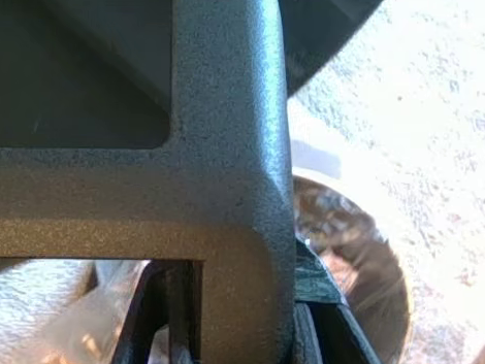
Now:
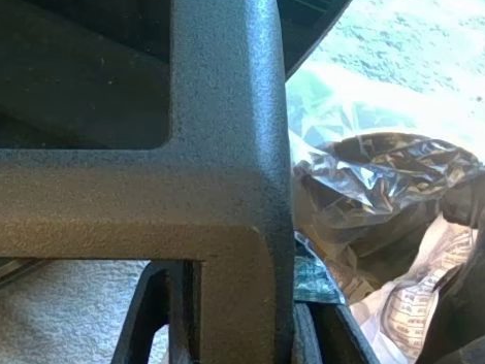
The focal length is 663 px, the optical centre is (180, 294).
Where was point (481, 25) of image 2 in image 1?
[425, 22]
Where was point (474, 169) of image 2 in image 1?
[368, 233]
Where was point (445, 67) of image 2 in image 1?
[379, 56]
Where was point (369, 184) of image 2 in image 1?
hidden
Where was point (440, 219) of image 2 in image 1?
[326, 257]
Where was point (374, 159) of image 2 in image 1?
hidden
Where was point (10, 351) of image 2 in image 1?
out of view
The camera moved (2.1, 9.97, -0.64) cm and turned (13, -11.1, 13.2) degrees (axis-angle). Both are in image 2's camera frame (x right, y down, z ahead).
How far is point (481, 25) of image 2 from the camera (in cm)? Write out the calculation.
Same point in image 1: (425, 22)
Lens distortion: small
Without the rotation = (425, 22) rotated by (-13, 11.1, -13.2) degrees = (503, 107)
Parallax in y = 107 - 25 = 82 px
Pixels from centre = 107 - 294 = -187 px
Depth = (focal length * move down - pixels from centre * move ahead) / parallax = (663 * 9.97 - (-187) * (-0.64)) / 82 = (6610.11 - 119.68) / 82 = 6490.43 / 82 = 79.2 cm
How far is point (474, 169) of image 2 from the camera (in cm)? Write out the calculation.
Same point in image 1: (368, 233)
Lens distortion: small
Without the rotation = (368, 233) rotated by (-13, 11.1, -13.2) degrees = (512, 324)
Parallax in y = 324 - 169 = 155 px
Pixels from centre = 324 - 294 = 30 px
Depth = (focal length * move down - pixels from centre * move ahead) / parallax = (663 * 9.97 - 30 * (-0.64)) / 155 = (6610.11 - (-19.2)) / 155 = 6629.31 / 155 = 42.8 cm
